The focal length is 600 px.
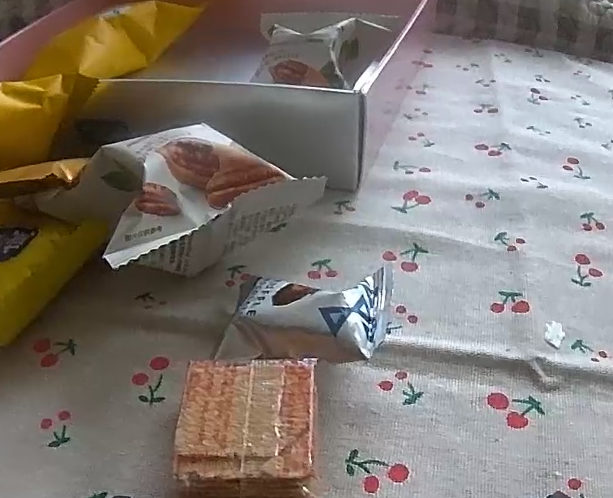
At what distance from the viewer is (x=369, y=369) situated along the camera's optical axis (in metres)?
0.18

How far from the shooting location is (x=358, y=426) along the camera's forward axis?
16.7 cm

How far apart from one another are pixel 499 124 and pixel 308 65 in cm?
10.6

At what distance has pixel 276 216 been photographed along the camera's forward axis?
22.3 centimetres

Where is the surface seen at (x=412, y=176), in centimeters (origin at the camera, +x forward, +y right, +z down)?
(26.8, 4.7, -3.3)

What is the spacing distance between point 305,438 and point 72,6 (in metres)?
0.39

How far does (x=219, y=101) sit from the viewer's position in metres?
0.25

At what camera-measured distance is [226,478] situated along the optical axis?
13.4cm

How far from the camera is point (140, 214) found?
0.18m

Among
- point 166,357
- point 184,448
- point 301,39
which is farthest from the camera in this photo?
point 301,39

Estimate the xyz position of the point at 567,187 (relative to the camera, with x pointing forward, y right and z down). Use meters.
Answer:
(0.261, 0.119, -0.032)

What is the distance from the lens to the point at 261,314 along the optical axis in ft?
0.58

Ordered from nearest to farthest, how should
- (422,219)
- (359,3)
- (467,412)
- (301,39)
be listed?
(467,412)
(422,219)
(301,39)
(359,3)

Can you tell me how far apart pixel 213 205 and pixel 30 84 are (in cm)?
12.4

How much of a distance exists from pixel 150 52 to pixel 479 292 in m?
0.28

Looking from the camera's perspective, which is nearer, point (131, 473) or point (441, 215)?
point (131, 473)

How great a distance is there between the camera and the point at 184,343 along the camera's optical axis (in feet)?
0.64

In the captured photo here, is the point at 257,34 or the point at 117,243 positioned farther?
the point at 257,34

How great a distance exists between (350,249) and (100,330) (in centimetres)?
9.7

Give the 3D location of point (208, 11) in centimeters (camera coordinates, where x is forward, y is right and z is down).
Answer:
(43.1, -7.5, -18.1)

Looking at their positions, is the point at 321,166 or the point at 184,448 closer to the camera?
the point at 184,448

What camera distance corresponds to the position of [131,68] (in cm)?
37.1

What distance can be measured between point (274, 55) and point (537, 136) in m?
0.14
